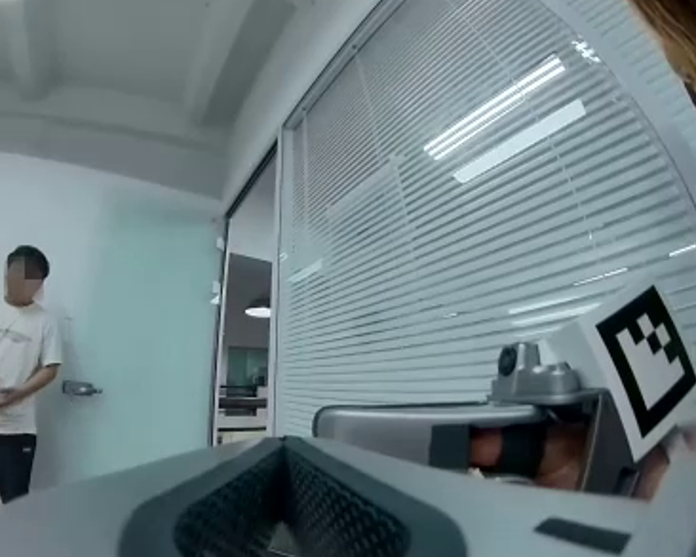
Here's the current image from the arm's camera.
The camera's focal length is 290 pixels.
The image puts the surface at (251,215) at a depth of 2.10 m.
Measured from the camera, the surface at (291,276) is 1.04 m away.
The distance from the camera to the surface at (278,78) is 1.67 m.
